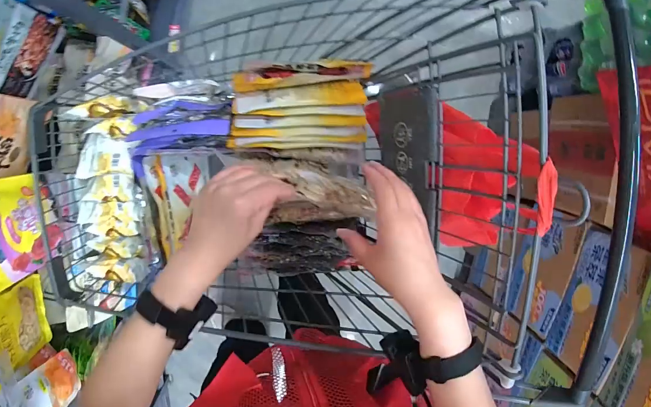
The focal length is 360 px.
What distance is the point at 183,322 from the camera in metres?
0.334

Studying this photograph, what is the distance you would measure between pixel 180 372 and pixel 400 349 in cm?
130.9

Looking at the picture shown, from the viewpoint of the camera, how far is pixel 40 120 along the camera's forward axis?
1.510 feet

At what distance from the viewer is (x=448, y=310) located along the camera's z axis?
299 millimetres

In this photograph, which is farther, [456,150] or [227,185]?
[456,150]

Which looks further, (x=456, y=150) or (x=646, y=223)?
(x=646, y=223)

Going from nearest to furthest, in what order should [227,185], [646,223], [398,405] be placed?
[227,185] < [398,405] < [646,223]

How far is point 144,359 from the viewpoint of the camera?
282mm

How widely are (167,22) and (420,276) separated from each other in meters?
1.106

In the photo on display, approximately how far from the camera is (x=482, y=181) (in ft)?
1.574

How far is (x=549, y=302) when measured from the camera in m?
0.751

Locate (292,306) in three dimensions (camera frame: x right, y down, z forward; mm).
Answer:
(-118, 359, 1222)

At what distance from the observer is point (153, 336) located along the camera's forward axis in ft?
0.963

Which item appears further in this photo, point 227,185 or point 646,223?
point 646,223

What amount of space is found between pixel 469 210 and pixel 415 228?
213 millimetres

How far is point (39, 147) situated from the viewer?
1.516 ft

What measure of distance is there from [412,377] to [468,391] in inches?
2.41

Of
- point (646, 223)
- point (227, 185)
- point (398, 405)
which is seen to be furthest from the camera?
point (646, 223)

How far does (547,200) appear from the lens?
299mm

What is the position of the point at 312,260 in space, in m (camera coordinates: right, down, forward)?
(-0.025, 0.108, 0.672)

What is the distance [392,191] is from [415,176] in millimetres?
194

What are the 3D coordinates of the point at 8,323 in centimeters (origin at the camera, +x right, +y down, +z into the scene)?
(-63.0, 19.0, 47.5)

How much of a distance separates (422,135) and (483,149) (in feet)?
0.328
